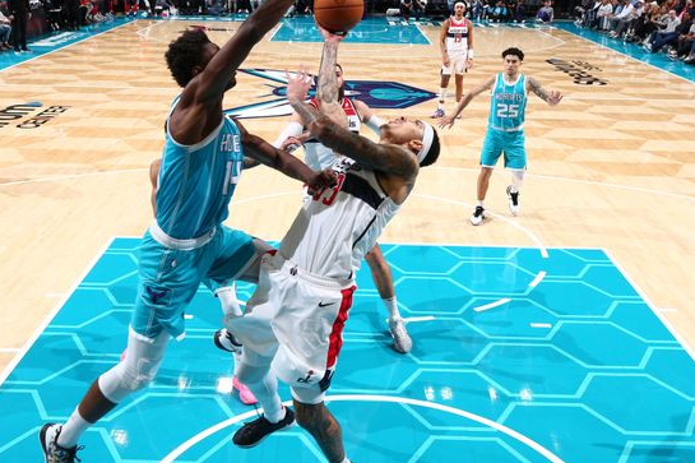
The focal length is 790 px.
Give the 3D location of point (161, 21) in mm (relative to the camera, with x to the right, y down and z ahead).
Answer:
(-6627, -7484, 27969)

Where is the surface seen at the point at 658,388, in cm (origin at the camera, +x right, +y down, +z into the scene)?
(201, 101, 509)

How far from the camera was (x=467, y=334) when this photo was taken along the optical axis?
5.72 metres

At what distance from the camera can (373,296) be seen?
20.8 ft

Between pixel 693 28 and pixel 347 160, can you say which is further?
pixel 693 28

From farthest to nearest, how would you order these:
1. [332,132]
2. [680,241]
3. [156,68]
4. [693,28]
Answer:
[693,28] → [156,68] → [680,241] → [332,132]

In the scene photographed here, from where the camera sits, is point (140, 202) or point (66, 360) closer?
point (66, 360)

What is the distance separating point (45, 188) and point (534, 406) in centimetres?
613

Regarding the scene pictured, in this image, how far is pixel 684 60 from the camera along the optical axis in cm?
2094

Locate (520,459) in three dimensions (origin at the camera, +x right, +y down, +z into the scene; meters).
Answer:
(0.96, 1.26, 4.35)

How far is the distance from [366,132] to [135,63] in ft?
30.9

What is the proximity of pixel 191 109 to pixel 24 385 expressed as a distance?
8.20 feet

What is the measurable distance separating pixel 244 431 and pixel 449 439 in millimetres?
1181

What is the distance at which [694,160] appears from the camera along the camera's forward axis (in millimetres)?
10725

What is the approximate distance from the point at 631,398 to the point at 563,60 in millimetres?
16398

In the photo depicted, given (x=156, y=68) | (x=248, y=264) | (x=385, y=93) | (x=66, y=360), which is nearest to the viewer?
(x=248, y=264)

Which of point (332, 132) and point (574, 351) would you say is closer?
point (332, 132)

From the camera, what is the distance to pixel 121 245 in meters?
7.15

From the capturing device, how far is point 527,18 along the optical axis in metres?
32.7

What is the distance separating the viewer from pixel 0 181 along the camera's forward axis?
8838mm

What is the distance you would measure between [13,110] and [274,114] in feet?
13.7

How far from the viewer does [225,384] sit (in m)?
4.98

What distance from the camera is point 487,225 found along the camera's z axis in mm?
7975
